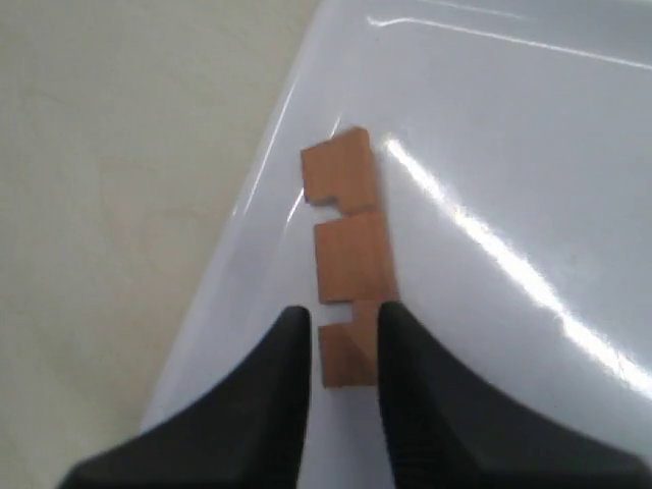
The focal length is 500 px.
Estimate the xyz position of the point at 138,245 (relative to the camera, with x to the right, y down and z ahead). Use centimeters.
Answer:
(-6.9, 0.8, 18.7)

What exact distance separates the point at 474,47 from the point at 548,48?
22mm

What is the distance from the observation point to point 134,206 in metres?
0.191

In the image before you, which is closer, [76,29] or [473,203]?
[473,203]

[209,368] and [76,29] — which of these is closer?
[209,368]

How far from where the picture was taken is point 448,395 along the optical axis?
0.088m

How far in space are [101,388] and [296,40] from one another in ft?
0.471

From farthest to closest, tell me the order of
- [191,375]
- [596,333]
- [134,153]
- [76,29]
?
[76,29], [134,153], [596,333], [191,375]

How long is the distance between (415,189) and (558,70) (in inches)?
2.16

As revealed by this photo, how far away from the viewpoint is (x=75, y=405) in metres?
0.182

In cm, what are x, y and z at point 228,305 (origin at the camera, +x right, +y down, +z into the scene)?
(-3.3, 2.7, 17.1)

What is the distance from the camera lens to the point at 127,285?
18.5cm

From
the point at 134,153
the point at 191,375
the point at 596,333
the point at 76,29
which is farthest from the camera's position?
the point at 76,29

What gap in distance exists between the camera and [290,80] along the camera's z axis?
0.180m

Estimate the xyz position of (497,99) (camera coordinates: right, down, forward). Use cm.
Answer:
(5.3, -3.9, 15.6)

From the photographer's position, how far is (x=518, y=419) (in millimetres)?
70

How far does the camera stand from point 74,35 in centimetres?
21.9

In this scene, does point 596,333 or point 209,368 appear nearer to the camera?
point 209,368

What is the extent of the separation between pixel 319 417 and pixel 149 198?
3.97 inches

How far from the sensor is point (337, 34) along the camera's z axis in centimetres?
17.4

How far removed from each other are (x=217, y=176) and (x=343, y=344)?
7.7cm

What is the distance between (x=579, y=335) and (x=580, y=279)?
15mm

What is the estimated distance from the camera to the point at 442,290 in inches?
5.93
